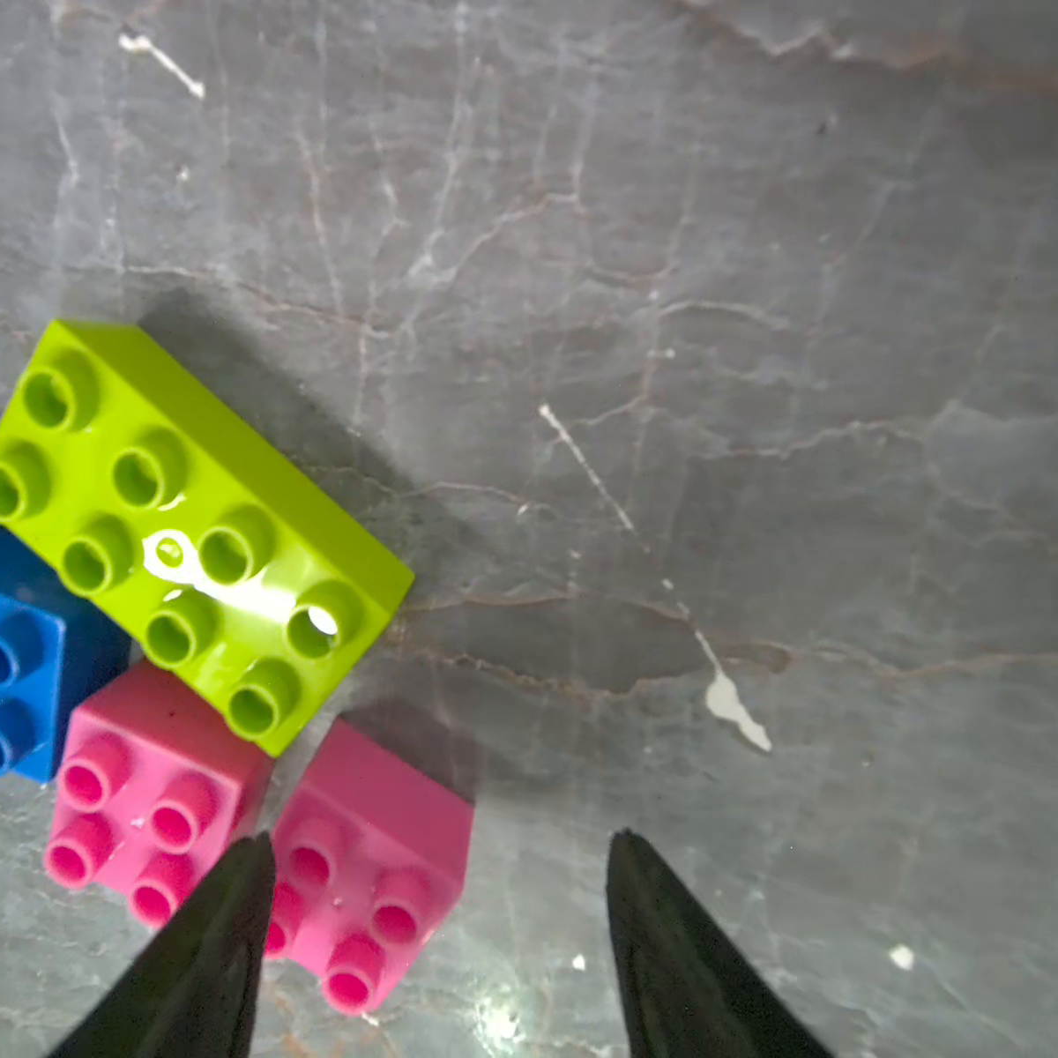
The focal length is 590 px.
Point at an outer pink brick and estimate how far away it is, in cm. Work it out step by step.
Location: (372, 861)
Endpoints: (276, 824), (437, 928)
Apparent span = √((437 − 276)² + (928 − 824)²) = 192 px
True span ≈ 3.1 cm
Depth = focal length × true span / apparent span = 590 × 3.1 / 192 = 9.5 cm
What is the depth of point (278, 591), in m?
0.089
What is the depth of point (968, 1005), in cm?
10.8
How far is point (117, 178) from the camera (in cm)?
9.7
